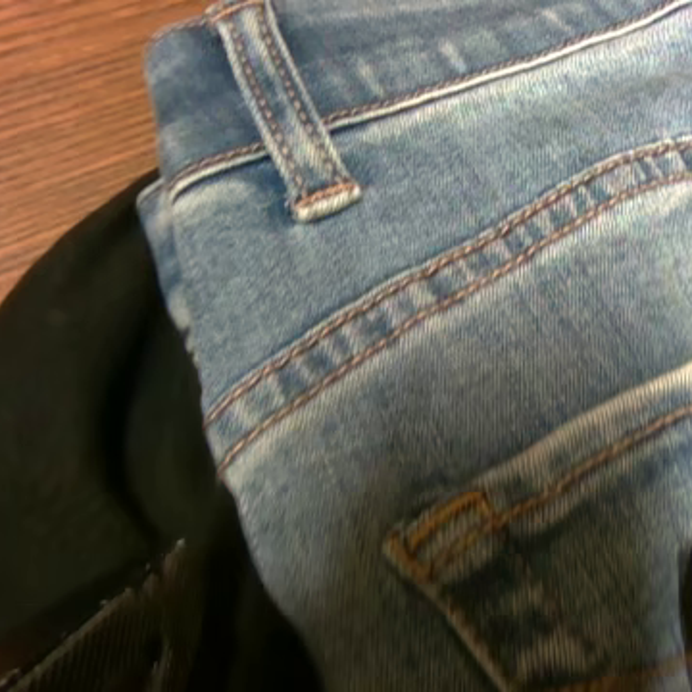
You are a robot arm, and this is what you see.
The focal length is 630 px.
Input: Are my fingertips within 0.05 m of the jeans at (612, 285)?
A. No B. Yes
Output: A.
